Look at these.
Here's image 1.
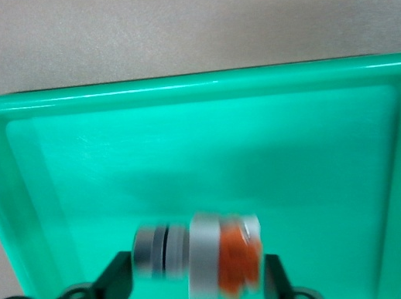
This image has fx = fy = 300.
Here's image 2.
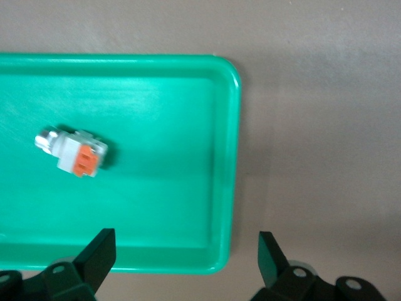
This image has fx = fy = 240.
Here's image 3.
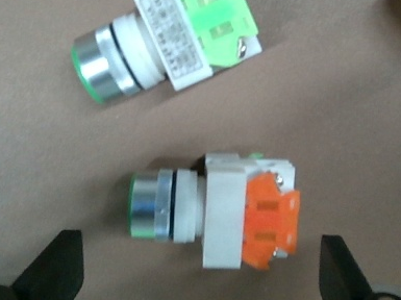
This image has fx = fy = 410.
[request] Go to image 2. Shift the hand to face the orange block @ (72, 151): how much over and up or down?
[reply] 118 millimetres left / 58 millimetres up
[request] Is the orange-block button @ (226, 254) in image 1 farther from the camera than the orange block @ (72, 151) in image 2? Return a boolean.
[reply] false
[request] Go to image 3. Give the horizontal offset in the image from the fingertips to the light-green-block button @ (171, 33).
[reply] 8 millimetres left
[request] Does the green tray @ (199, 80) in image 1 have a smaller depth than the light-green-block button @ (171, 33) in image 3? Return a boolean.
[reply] false
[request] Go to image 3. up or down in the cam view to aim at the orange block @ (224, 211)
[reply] up
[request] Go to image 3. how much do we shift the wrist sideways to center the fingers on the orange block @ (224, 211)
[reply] 9 millimetres right
